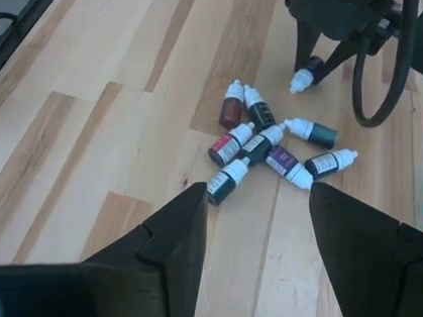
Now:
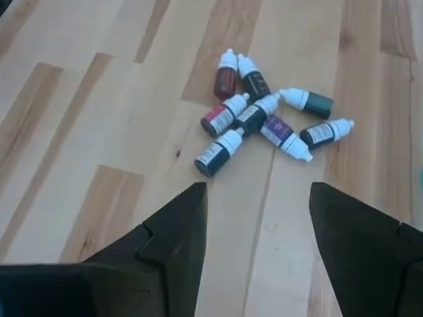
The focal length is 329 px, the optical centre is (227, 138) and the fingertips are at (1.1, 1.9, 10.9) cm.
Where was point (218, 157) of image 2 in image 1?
[224, 186]
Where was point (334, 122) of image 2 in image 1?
[338, 152]
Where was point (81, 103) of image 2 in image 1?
[92, 131]
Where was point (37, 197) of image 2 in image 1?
[47, 222]
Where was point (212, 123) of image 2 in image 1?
[219, 153]
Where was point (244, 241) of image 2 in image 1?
[250, 271]
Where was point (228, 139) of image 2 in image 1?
[234, 169]
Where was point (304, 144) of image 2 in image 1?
[309, 174]
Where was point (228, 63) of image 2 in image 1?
[235, 93]
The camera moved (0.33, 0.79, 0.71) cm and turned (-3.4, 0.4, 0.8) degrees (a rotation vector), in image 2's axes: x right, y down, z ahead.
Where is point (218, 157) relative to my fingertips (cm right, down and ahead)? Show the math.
In image 1: (224, 186)
Lens distortion: small
With the camera's turn undone = (224, 186) rotated by (3.4, -0.4, -0.8) degrees = (222, 166)
Shift in y = 166 - 157 = 9 px, too small to triangulate
Estimated depth: about 25.2 cm
Right of the camera = (x - centre x) * depth / focal length = (218 - 227) * 25.2 / 329 = -0.7 cm
Down from the camera = (y - centre y) * depth / focal length = (157 - 138) * 25.2 / 329 = 1.5 cm
Offset = (right, down, depth) - fingertips = (-0.7, 1.5, 25.2) - (1.1, 1.9, 10.9) = (-1.8, -0.4, 14.3) cm
Between the fingers? no
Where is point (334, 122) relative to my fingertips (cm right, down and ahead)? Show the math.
In image 1: (338, 152)
Lens distortion: small
With the camera's turn undone = (338, 152) rotated by (3.4, -0.4, -0.8) degrees = (335, 131)
Shift in y = 131 - 122 = 9 px, too small to triangulate
Estimated depth: about 27.7 cm
Right of the camera = (x - centre x) * depth / focal length = (334 - 227) * 27.7 / 329 = 9.0 cm
Down from the camera = (y - centre y) * depth / focal length = (122 - 138) * 27.7 / 329 = -1.3 cm
Offset = (right, down, depth) - fingertips = (9.0, -1.3, 27.7) - (1.1, 1.9, 10.9) = (7.9, -3.2, 16.8) cm
Between the fingers? no
